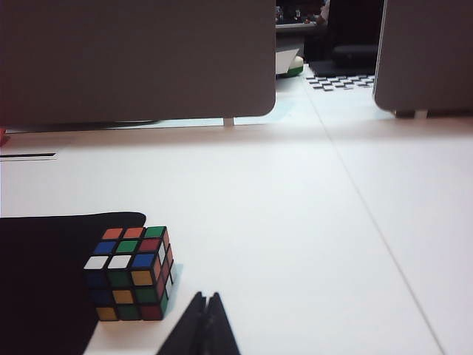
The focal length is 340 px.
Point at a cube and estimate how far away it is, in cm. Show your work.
Location: (130, 275)
Opposite edges: (129, 227), (130, 319)
Size in the image = sqrt((130 - 129)**2 + (319 - 227)**2) = 92 px
Physical size ~ 7.8 cm
Distance = focal length * physical size / size in the image = 340 * 7.8 / 92 = 28.8 cm
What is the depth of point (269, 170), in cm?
54.2
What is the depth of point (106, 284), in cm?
27.2
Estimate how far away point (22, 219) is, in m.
0.441
